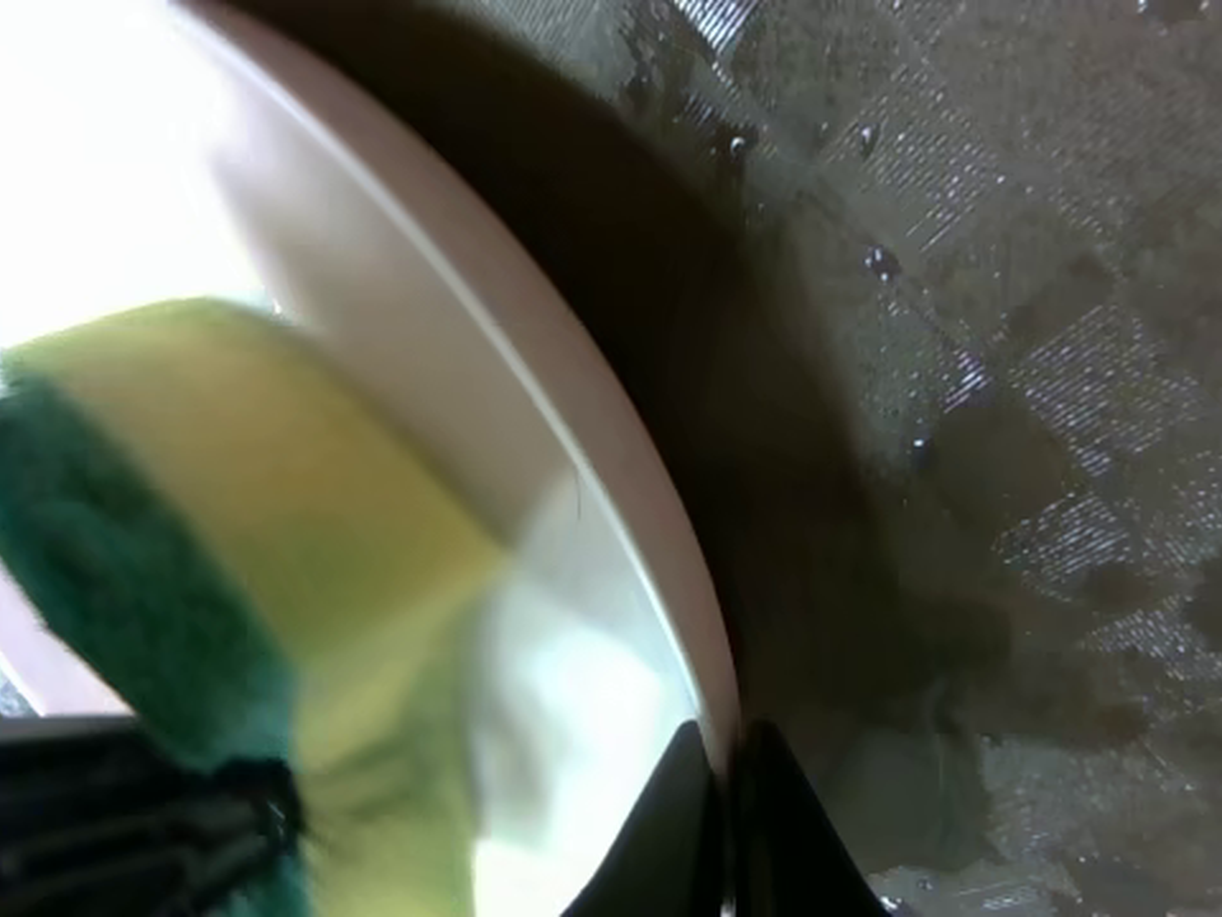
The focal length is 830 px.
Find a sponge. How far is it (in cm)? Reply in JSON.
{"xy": [235, 543], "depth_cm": 9.5}
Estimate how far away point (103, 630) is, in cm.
10.3
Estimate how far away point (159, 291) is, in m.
0.12
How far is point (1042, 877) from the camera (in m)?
0.09
